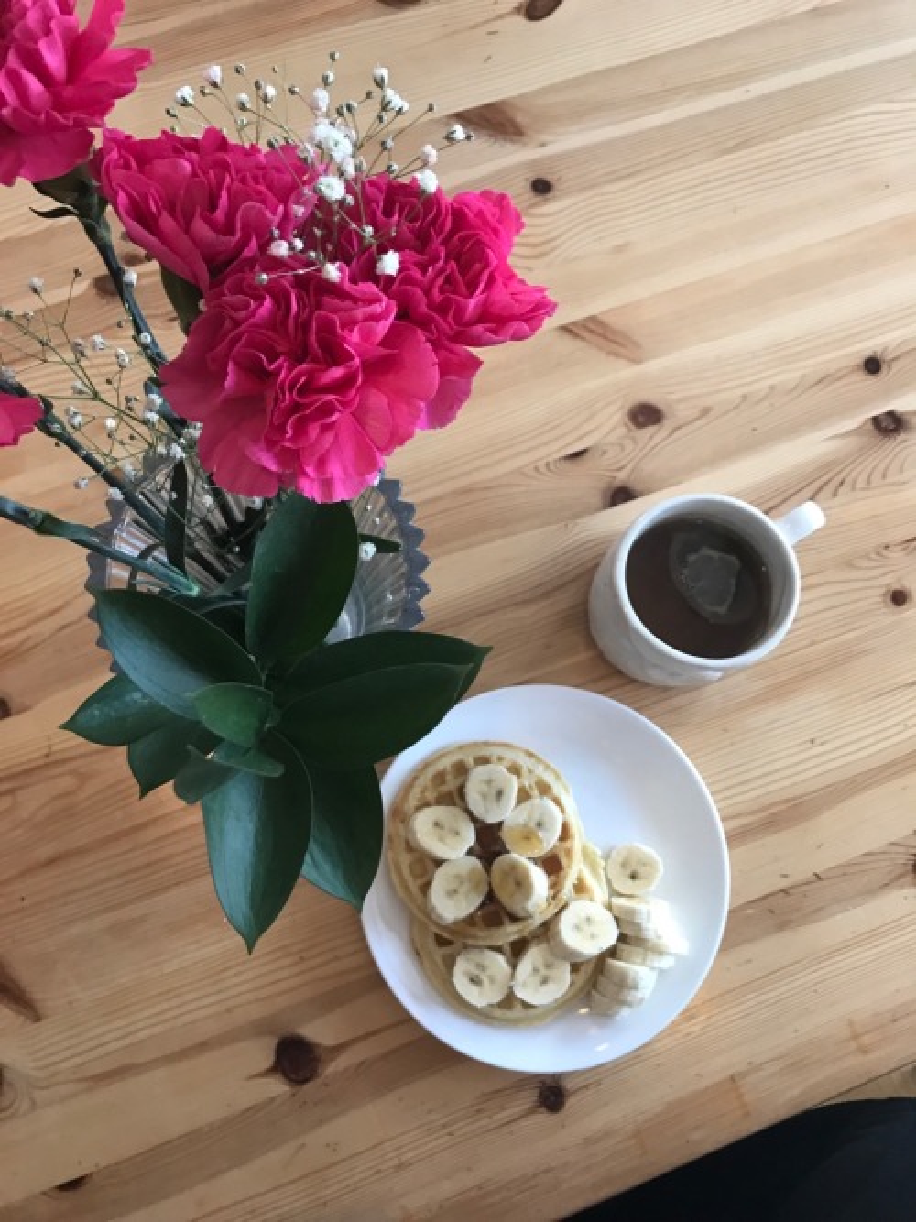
1. Which is the far one, the white plate at (x=612, y=814) or the pink carnation at (x=299, y=381)?
white plate
2. How wide is the white mug at (x=656, y=651), so I know how far to open the claw, in m? Digits only.
0.083
3. To pick up the waffle at (x=488, y=840), how wide is it across, in m? Digits only.
0.092
